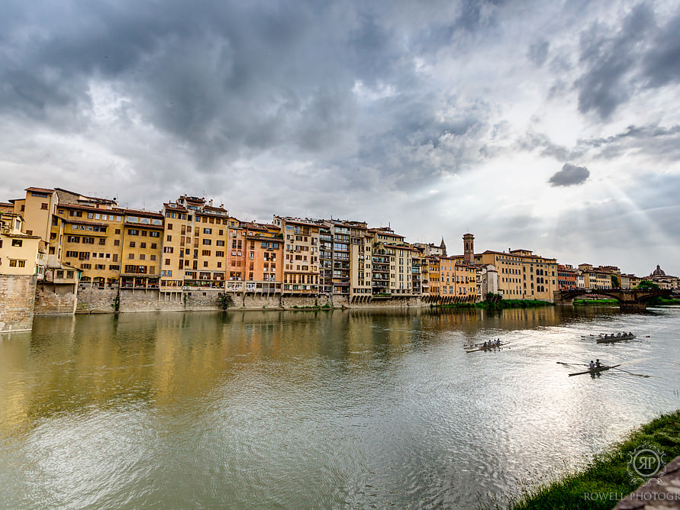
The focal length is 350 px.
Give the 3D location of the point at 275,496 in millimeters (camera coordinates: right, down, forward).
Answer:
(-1947, 7315, 10425)

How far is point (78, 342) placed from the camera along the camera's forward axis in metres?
30.9

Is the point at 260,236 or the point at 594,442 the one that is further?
the point at 260,236

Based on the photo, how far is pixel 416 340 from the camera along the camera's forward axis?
3779 centimetres

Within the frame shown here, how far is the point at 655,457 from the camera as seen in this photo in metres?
11.2

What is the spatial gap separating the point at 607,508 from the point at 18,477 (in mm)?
16607

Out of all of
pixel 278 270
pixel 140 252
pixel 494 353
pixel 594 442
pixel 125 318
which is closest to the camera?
pixel 594 442

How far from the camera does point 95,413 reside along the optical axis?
15787 mm

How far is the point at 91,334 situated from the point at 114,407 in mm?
23615

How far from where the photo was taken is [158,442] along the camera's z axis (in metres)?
13.3

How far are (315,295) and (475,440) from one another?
63945 millimetres

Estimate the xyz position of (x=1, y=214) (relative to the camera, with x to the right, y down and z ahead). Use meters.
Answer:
(-32.64, -3.89, 33.05)

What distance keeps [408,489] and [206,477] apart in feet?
21.4

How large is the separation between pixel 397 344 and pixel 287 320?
24.2 m

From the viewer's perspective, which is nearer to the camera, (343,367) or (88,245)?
(343,367)

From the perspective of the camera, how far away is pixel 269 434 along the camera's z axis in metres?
14.2

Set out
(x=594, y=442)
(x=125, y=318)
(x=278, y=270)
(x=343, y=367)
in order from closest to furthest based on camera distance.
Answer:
(x=594, y=442)
(x=343, y=367)
(x=125, y=318)
(x=278, y=270)

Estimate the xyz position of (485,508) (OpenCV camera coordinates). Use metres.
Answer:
(4.12, 7.17, 9.80)

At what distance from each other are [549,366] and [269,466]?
23284 mm

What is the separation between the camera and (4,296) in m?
32.4

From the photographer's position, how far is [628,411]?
1697 centimetres

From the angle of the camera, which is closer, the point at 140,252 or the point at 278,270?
the point at 140,252

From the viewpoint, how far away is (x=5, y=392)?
17.8m
